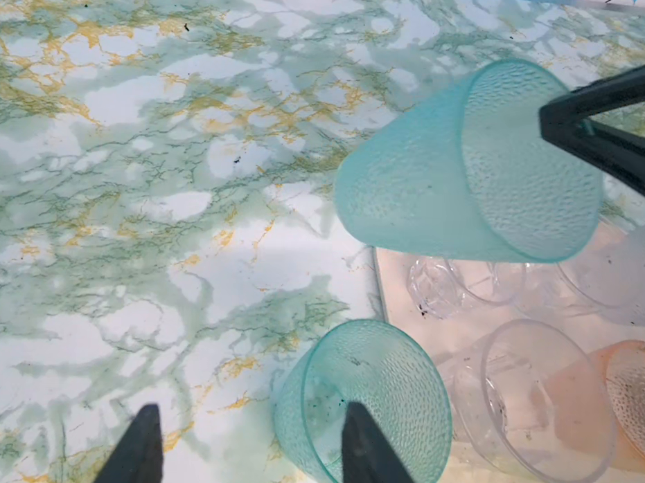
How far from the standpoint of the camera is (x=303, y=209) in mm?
414

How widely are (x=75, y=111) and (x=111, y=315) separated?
17.7cm

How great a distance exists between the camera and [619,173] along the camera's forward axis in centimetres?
20.5

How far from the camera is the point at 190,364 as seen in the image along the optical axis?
0.341m

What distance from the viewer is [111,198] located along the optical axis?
0.361 m

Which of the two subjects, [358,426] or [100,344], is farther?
[100,344]

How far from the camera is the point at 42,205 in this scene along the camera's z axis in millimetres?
341

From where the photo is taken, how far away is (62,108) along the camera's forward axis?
1.224 feet

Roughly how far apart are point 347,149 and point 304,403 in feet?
0.854

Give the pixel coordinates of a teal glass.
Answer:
[462,162]

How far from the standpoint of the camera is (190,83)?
0.424 meters

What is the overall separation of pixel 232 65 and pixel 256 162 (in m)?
0.109

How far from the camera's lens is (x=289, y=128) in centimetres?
44.0

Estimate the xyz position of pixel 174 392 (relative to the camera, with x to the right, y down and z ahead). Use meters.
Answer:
(-0.104, 0.096, 0.332)

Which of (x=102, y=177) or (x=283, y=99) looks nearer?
(x=102, y=177)

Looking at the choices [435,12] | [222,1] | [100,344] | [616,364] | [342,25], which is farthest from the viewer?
[435,12]

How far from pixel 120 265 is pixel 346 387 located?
0.195 meters

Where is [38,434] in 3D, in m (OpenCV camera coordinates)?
(-0.183, 0.115, 0.296)
